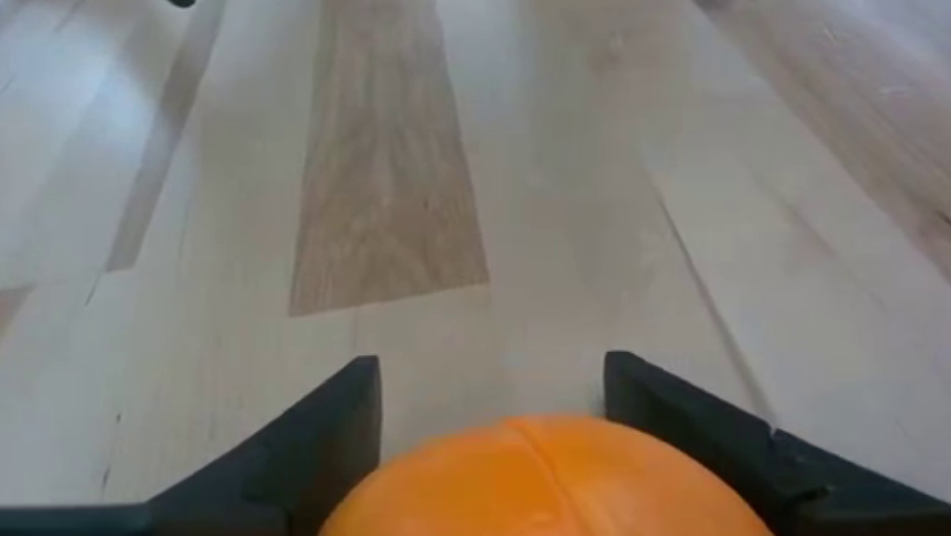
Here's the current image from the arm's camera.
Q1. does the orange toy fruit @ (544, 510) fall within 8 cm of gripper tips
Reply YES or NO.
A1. YES

